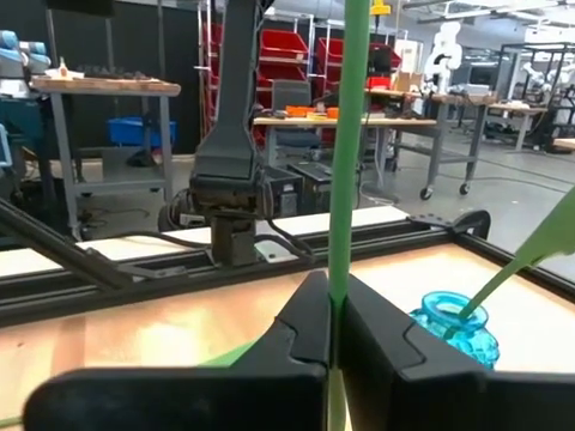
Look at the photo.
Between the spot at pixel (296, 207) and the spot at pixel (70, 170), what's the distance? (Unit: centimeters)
About 135.8 cm
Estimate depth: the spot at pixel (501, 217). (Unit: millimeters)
About 3294 mm
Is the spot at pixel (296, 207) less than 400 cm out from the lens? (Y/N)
Y
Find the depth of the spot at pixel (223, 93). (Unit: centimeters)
About 44.1 cm
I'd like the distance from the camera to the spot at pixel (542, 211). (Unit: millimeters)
About 3459 mm
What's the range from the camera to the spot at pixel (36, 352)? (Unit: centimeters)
About 34.8 cm
